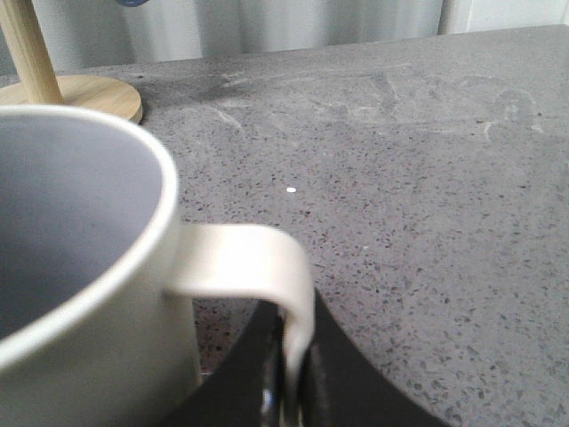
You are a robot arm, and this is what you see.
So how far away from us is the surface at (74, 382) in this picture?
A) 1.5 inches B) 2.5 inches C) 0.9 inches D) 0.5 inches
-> B
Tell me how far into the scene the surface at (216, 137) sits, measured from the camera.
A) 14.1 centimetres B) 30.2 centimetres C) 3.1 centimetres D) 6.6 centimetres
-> B
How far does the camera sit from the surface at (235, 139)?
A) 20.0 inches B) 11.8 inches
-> B
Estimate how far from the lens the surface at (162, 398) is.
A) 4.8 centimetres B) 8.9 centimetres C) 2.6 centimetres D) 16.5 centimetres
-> B
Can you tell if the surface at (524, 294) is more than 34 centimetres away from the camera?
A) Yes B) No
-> B
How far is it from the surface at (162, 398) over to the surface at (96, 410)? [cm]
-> 2.0 centimetres
